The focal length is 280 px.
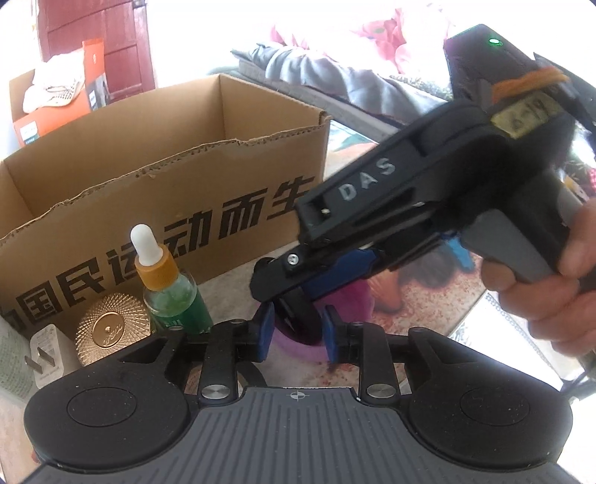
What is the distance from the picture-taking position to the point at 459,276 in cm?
21.7

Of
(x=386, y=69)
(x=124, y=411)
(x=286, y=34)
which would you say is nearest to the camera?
(x=124, y=411)

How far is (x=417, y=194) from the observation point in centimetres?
9.0

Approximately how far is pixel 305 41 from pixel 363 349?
96.6 centimetres

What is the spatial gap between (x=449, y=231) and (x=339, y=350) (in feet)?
0.241

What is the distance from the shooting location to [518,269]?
0.308 feet

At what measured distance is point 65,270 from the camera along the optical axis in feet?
0.393

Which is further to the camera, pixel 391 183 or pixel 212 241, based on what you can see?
pixel 212 241

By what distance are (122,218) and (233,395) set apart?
4.56 inches

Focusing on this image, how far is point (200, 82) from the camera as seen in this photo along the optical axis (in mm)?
276

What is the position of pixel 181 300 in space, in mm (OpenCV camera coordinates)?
(-60, 28, 133)

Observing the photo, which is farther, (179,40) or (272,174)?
(179,40)

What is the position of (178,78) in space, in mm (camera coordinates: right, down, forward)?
(-825, -1146, 1532)

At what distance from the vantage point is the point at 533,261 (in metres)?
0.085

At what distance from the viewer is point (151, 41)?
4.079 ft

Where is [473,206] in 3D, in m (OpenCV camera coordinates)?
(0.072, -0.017, 0.098)

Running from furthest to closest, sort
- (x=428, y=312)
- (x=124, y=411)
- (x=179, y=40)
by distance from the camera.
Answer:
1. (x=179, y=40)
2. (x=428, y=312)
3. (x=124, y=411)

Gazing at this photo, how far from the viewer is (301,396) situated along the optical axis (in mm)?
61

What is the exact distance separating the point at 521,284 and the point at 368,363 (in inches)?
3.40

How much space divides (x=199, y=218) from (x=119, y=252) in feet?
0.177

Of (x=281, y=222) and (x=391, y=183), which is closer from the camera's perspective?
(x=391, y=183)

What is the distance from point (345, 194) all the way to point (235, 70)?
1449mm

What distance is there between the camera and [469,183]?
0.093 m
